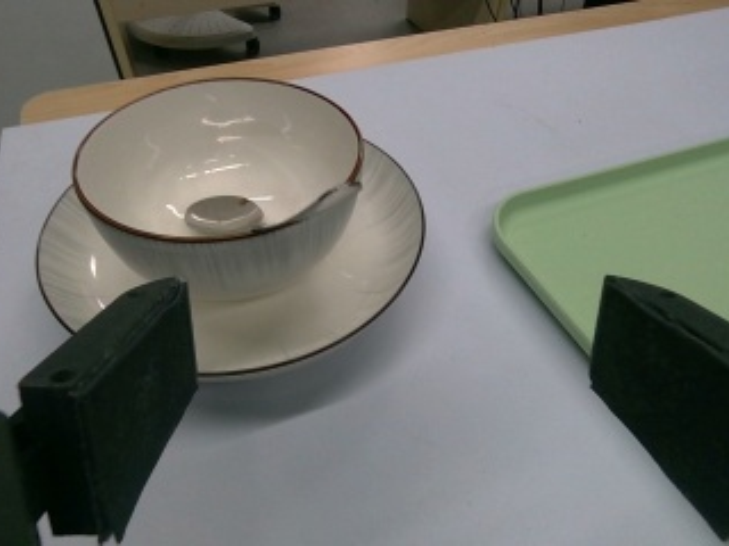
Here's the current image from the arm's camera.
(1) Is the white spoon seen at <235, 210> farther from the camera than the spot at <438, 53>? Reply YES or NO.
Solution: NO
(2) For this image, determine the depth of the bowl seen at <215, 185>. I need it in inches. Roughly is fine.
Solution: 9
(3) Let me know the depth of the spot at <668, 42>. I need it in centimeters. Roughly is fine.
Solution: 47
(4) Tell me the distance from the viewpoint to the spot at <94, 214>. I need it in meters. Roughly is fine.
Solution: 0.17
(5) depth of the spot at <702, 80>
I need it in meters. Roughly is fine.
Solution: 0.42
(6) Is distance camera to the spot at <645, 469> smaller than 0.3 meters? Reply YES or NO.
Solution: YES
